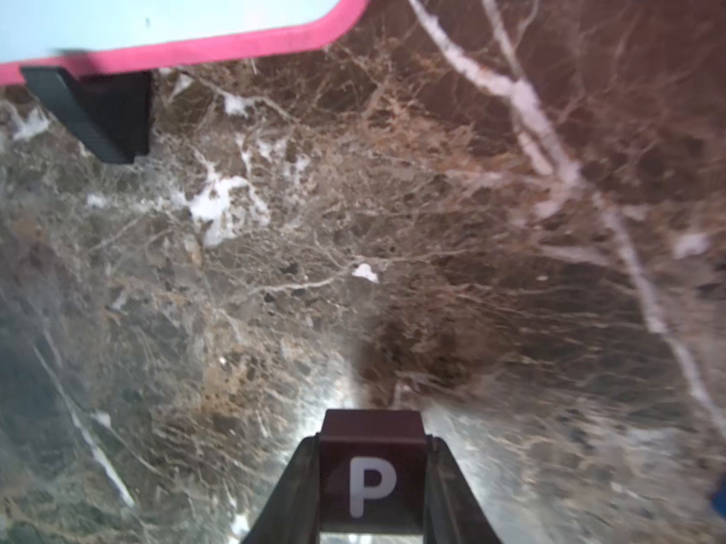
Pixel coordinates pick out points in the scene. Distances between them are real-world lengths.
spatial distance the point at [35, 185] to the point at [370, 357]: 16.2 centimeters.
camera depth of the point at [35, 185]: 13.7 centimeters.
depth at the point at [475, 251]: 10.4 centimeters.
the point at [532, 51] z-depth: 9.4 centimeters.
range to the point at [313, 490]: 7.8 centimeters.
